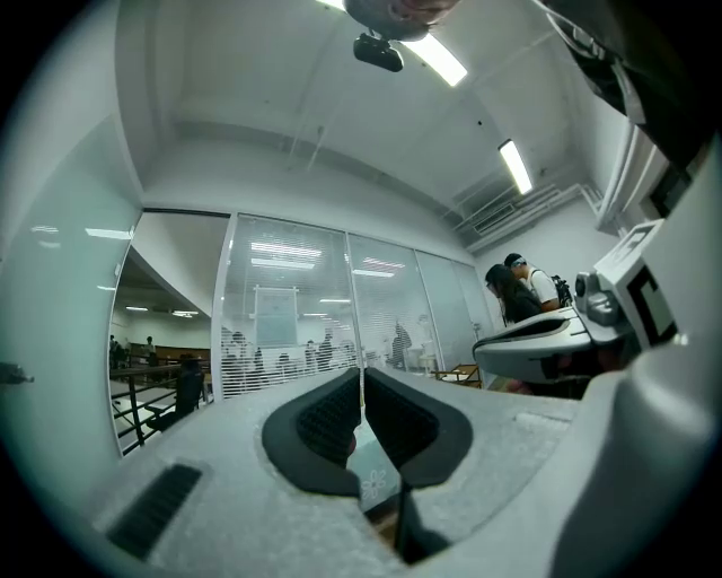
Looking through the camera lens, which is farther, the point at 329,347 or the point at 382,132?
the point at 382,132

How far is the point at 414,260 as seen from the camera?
88.08 inches

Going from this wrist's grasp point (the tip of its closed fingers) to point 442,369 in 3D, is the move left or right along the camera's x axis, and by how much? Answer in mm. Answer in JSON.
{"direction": "right", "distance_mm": 957}

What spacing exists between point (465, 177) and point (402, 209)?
1.216 meters

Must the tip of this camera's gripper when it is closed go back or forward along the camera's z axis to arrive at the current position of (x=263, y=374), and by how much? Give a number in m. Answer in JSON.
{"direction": "forward", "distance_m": 0.868}

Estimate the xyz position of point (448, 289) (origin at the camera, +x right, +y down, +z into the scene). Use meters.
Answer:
(1.330, 0.059, 2.450)

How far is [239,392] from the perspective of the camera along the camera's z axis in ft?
2.797

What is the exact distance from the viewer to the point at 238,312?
1.027 meters

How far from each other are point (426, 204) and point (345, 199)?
1817 millimetres

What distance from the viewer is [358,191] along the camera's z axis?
2137 mm

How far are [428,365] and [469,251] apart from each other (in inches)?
114.82

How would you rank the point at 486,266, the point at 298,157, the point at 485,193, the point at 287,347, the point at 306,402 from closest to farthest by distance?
the point at 306,402
the point at 287,347
the point at 298,157
the point at 485,193
the point at 486,266

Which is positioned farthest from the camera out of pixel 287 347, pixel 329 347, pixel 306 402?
pixel 329 347

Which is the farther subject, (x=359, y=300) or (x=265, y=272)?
(x=359, y=300)

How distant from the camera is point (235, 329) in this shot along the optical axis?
0.981 m

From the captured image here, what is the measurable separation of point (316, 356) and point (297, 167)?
2064 mm

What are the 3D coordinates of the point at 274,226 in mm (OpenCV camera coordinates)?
(-772, -529, 1376)

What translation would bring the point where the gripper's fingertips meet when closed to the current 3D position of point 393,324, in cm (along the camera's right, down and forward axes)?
(30.4, 33.3, 154.3)

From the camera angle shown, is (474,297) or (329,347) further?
(474,297)

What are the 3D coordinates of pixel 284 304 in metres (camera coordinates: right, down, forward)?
(-0.581, 0.140, 1.223)

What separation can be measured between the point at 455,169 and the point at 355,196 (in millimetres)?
1654

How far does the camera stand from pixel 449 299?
93.39 inches

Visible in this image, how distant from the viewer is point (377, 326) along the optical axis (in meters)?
1.546

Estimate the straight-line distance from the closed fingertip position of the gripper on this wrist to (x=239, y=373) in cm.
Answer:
123.9

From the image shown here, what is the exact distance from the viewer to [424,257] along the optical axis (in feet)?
7.836

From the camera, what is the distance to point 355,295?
1547 millimetres

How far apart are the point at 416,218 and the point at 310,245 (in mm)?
1997
